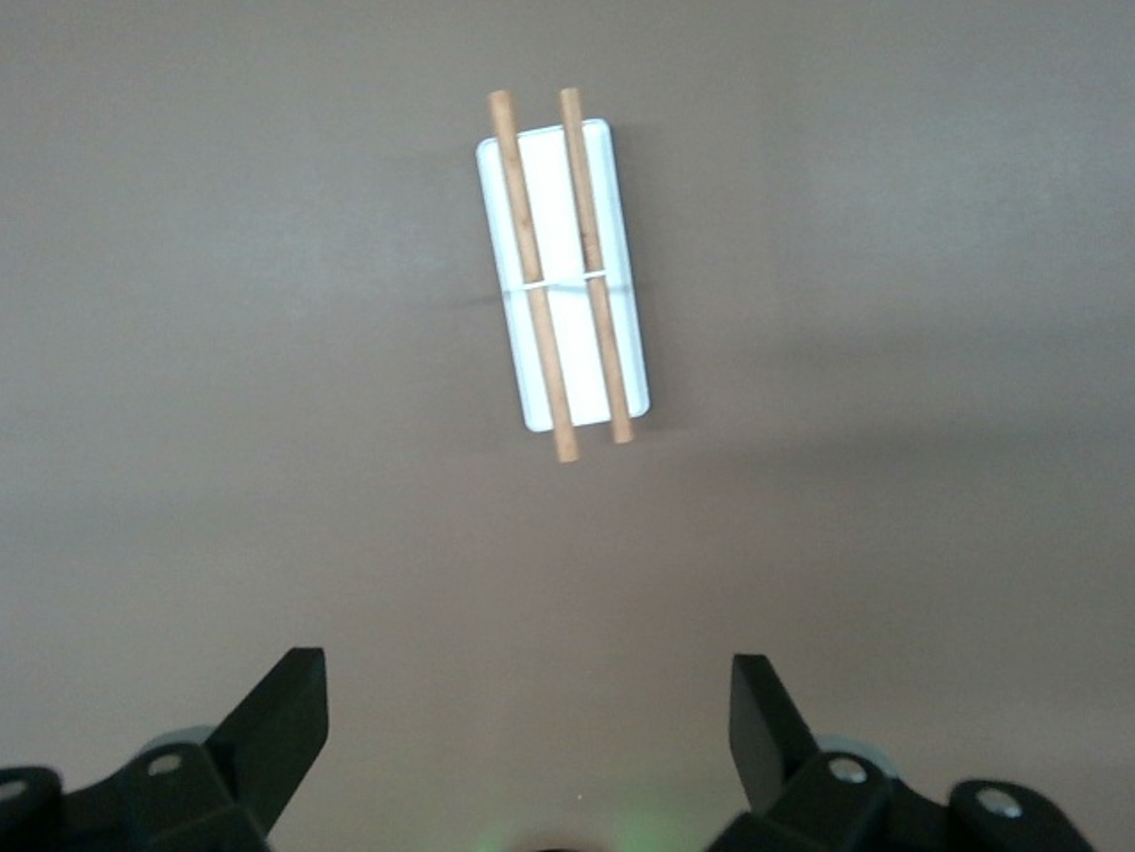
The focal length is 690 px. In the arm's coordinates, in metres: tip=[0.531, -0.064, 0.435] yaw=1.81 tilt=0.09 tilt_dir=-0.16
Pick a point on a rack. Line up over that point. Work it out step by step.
Rack: pixel (564, 270)
Where the gripper would land: (574, 445)
Offset right in the picture ≈ -0.010 m
Offset up in the picture ≈ 0.125 m
Picture right, in the arm's axes = (cos(yaw), sin(yaw)) = (cos(1.81), sin(1.81)) = (-0.237, 0.972)
Picture up, in the arm's axes = (-sin(yaw), cos(yaw)) = (-0.972, -0.237)
Move = offset right × picture right + offset up × picture up = -0.010 × (-0.237, 0.972) + 0.125 × (-0.972, -0.237) = (-0.119, -0.039) m
Target = tip + move = (0.531, -0.064) + (-0.119, -0.039) = (0.412, -0.103) m
Length of the move = √((-0.119)² + (-0.039)²) = 0.125 m
Lined up before the move (within 0.02 m)? 0.125 ≥ 0.02, so no
